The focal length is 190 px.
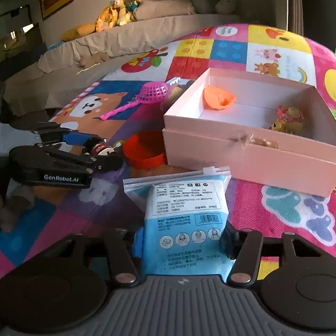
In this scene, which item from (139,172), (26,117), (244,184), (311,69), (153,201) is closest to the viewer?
(153,201)

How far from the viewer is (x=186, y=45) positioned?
19.12 inches

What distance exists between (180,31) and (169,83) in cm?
97.6

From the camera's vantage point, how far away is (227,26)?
50.6 centimetres

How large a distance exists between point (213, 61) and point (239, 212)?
429 mm

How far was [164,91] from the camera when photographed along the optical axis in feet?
1.22

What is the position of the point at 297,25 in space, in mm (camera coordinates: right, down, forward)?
(558, -652, 548)

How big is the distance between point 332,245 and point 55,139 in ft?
1.17

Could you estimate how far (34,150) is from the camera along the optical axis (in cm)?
15.4

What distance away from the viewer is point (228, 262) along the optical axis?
0.306 ft

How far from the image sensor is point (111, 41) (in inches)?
52.08

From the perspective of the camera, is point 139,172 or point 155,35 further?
point 155,35

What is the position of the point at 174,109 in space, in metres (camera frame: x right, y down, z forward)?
(0.007, -0.065, 0.211)

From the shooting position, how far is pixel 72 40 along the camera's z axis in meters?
1.47

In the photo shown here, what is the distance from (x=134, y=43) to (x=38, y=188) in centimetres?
140.6

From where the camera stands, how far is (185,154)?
21.4cm

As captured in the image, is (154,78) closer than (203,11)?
Yes
